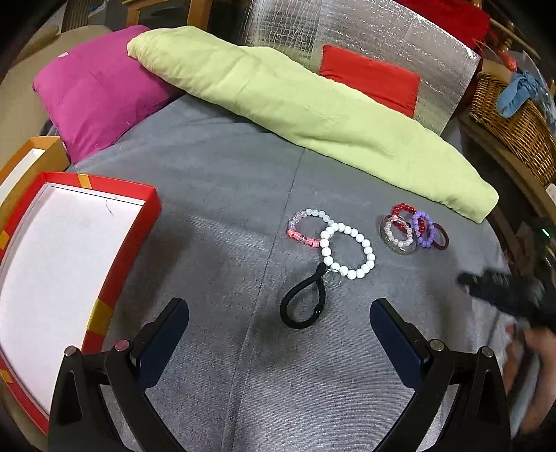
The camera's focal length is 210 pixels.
The image puts the spot at (186, 404) at a depth of 107 millimetres.
The range from the camera to the spot at (369, 217) is 264 millimetres.
The spot at (274, 142) and the spot at (276, 293) sit about 255 millimetres from each other.
The estimated distance from the spot at (369, 217) to the spot at (186, 404) is 283 millimetres.
The distance from the camera to the spot at (217, 136) is 304 millimetres.
The vector from the spot at (185, 223) to the spot at (217, 136) has a length of 182 millimetres.
In camera coordinates, the spot at (185, 223) has a depth of 199 millimetres.
